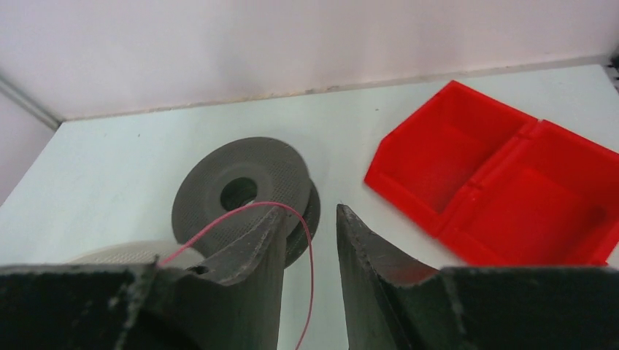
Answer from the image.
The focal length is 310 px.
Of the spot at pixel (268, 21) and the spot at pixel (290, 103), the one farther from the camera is the spot at pixel (290, 103).
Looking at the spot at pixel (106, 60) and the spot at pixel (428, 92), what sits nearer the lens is the spot at pixel (428, 92).
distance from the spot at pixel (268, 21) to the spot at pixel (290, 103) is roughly 149 mm
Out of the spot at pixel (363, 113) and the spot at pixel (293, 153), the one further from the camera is the spot at pixel (363, 113).
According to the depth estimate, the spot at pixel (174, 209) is 437 mm from the camera.
